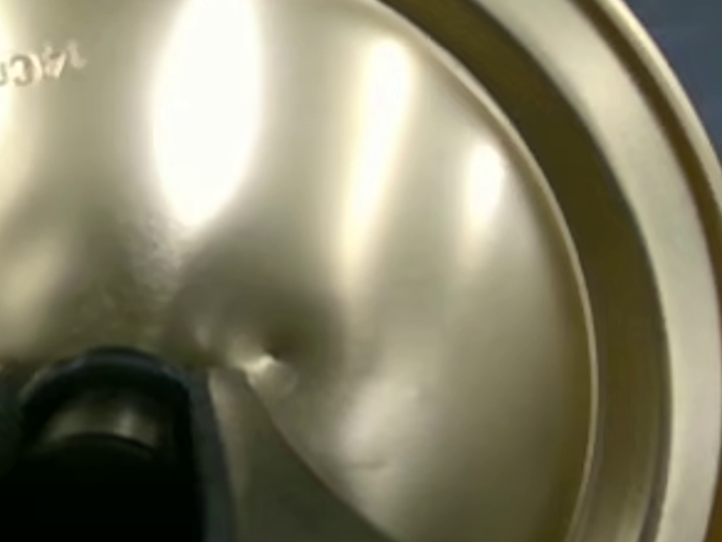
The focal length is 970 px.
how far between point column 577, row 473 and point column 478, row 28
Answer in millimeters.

72 mm.

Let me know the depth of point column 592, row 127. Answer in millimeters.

153 mm.

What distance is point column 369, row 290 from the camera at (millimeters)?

154 mm.

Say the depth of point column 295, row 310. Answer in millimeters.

152 mm.

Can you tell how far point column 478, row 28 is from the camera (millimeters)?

151 mm.

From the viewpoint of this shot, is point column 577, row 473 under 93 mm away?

No.

